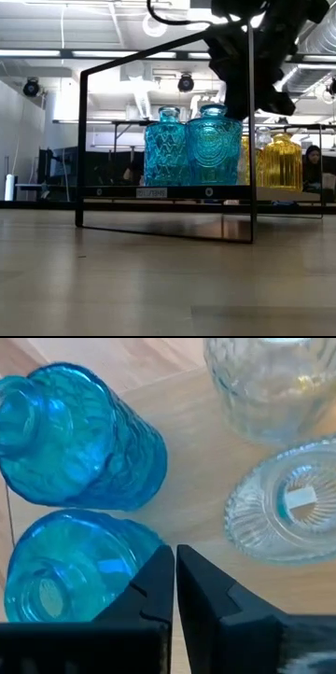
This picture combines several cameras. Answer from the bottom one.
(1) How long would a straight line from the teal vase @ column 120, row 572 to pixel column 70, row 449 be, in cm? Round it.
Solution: 5 centimetres.
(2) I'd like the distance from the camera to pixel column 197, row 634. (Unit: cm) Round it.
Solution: 8 centimetres.
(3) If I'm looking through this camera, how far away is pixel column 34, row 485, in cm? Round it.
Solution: 12 centimetres.
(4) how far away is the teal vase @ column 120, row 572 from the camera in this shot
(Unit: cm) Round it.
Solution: 12 centimetres.
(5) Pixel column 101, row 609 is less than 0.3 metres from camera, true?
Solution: Yes.
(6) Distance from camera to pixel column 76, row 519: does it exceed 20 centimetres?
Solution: No.
